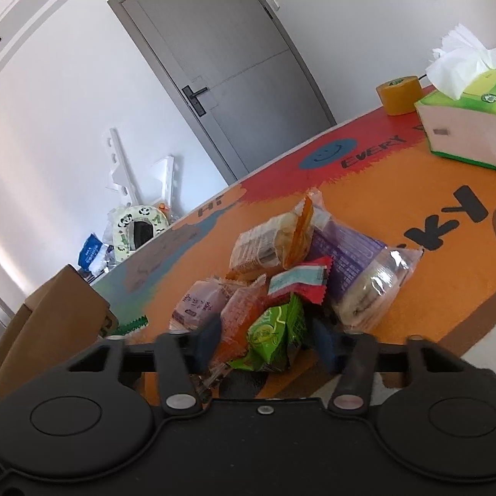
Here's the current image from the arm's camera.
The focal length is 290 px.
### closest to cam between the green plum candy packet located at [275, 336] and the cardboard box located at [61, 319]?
green plum candy packet

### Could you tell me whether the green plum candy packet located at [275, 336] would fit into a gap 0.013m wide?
no

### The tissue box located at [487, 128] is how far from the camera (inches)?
6.2

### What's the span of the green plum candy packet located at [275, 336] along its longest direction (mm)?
48

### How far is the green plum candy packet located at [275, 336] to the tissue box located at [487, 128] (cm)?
22.1

